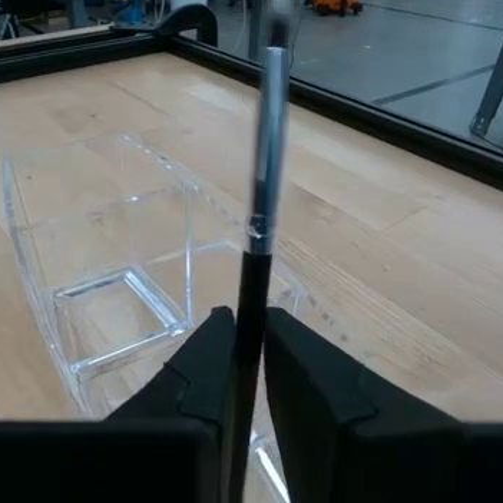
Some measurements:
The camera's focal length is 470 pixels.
sideways move to the silver ferrule: Right: 0.002 metres.
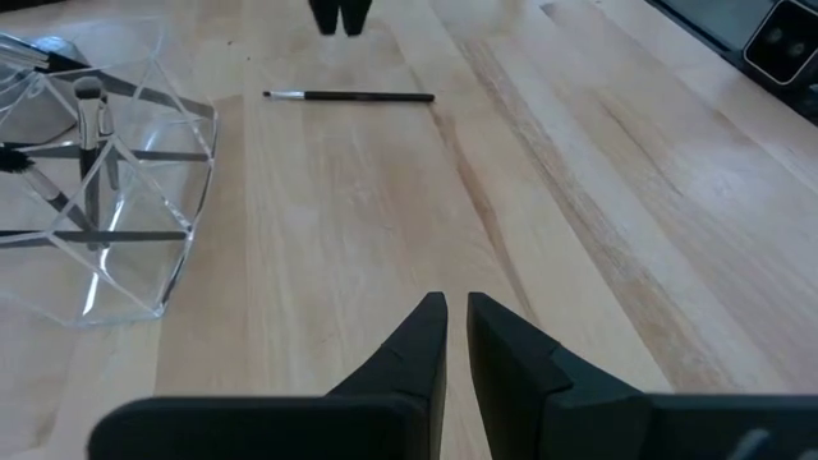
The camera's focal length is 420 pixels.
sideways move to the makeup brush at pixel column 86, row 84: Left: 0.133 metres.
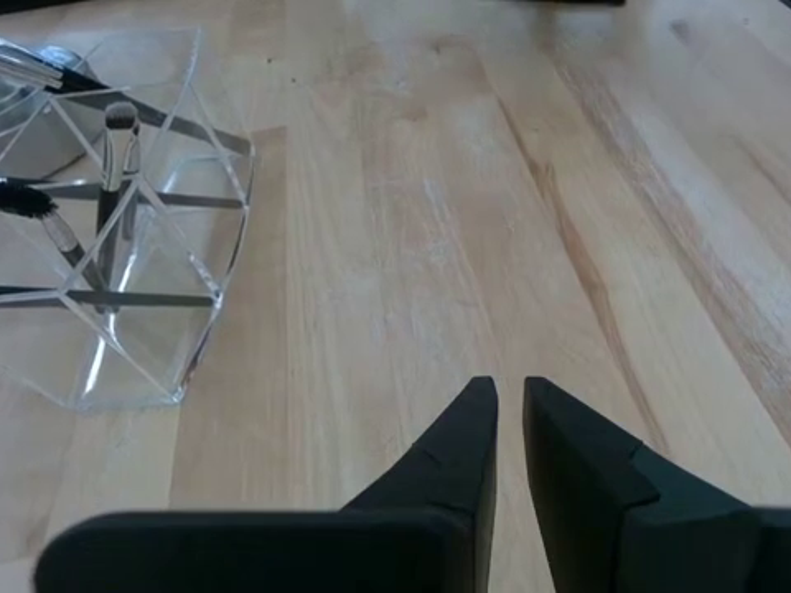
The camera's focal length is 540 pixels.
sideways move to the holder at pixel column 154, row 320: Left: 0.159 metres.
